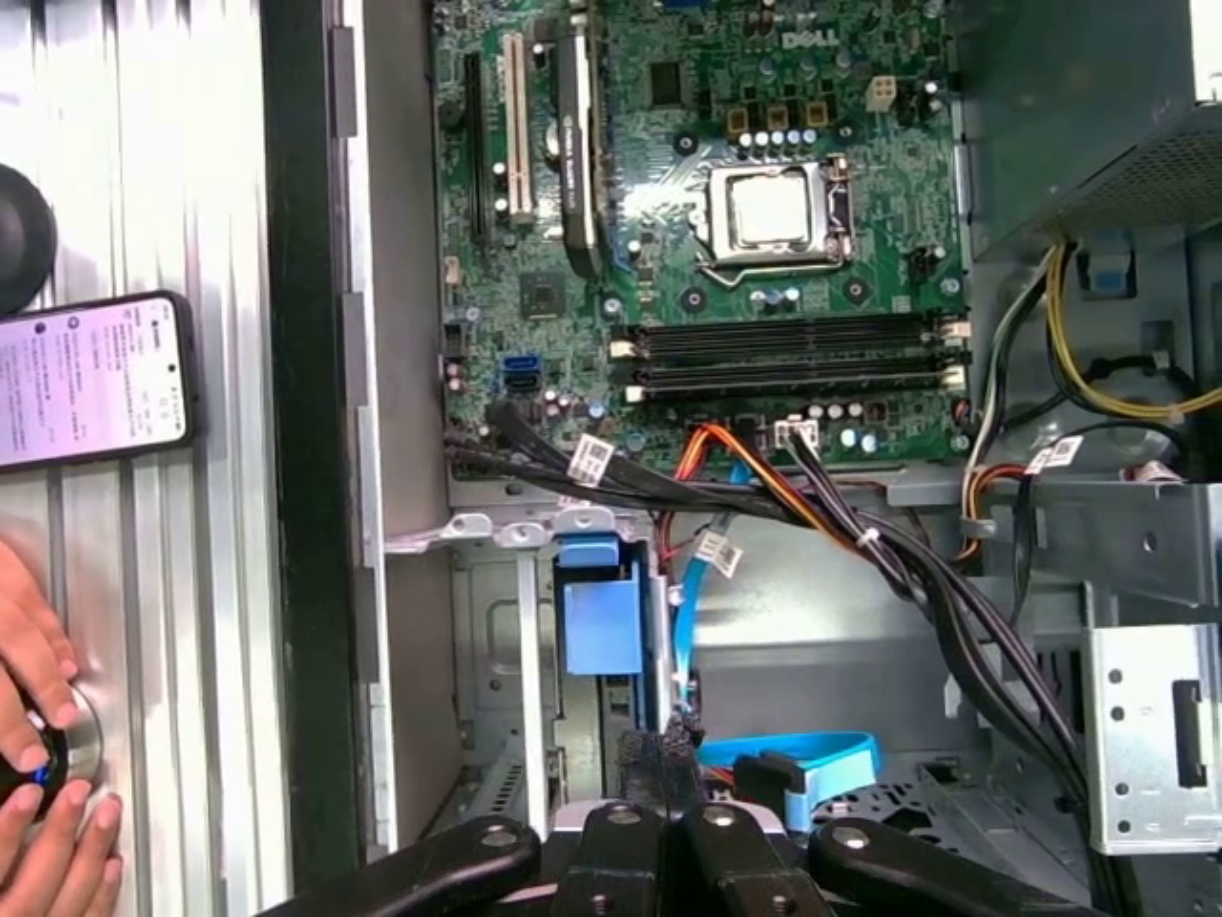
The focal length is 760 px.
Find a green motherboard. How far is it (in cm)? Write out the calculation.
Location: (701, 218)
Edges: (441, 236), (956, 225)
Span in the image = √((956 - 441)² + (236 - 225)²) = 515 px
Actual span ≈ 24.3 cm
Distance = focal length · actual span / span in the image = 760 · 24.3 / 515 = 35.9 cm
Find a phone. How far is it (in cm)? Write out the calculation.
Location: (96, 373)
Edges: (86, 304), (102, 460)
Span in the image = √((102 - 86)² + (460 - 304)²) = 157 px
Actual span ≈ 8.0 cm
Distance = focal length · actual span / span in the image = 760 · 8.0 / 157 = 38.7 cm
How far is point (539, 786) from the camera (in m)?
0.22
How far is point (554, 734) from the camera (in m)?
0.22
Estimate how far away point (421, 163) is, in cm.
34.9
